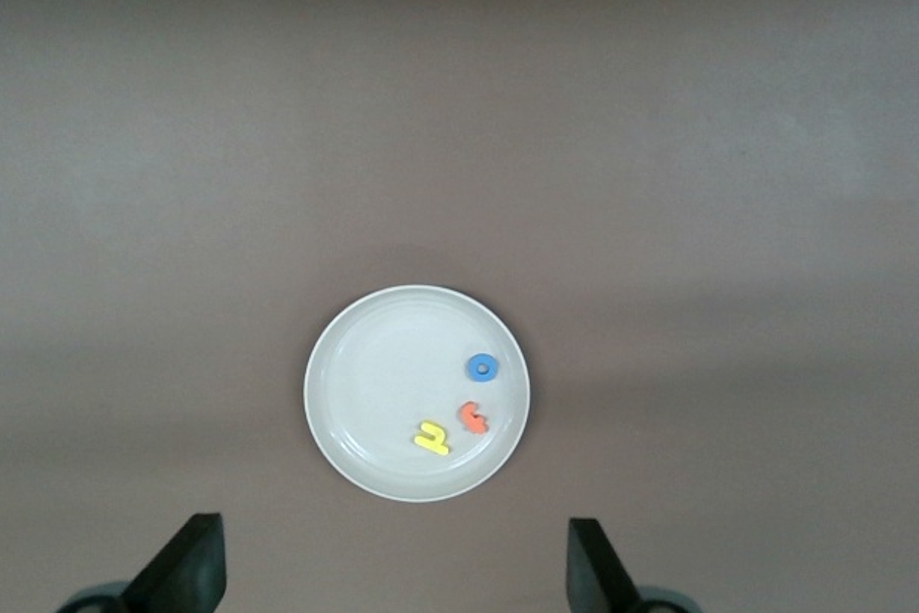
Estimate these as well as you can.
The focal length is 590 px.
Laterally, the beige plate at (374, 376) lies away from the gripper tips by 4 centimeters to the left.
